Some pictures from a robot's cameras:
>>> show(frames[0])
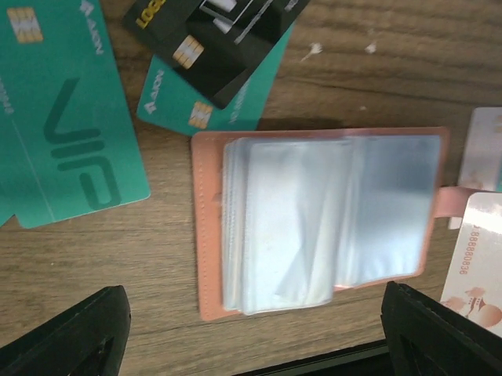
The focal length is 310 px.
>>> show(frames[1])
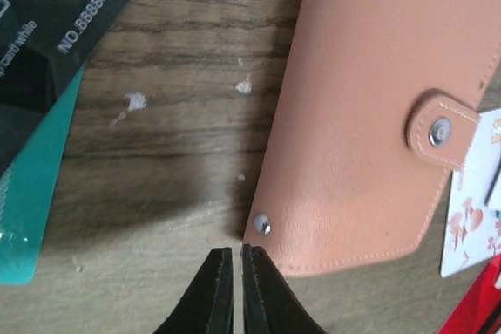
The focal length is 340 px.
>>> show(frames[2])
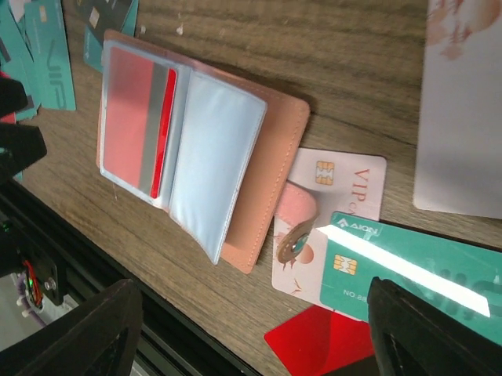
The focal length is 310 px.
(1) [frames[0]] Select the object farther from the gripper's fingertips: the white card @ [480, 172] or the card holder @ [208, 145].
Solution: The white card
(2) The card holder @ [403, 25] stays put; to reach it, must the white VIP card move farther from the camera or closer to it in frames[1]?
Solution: Closer
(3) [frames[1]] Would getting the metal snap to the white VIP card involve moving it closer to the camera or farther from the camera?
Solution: Farther
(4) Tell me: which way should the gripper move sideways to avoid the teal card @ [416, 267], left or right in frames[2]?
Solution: Left
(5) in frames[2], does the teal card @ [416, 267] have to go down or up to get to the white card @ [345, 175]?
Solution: Up
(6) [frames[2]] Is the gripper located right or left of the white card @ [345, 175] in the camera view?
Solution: Left
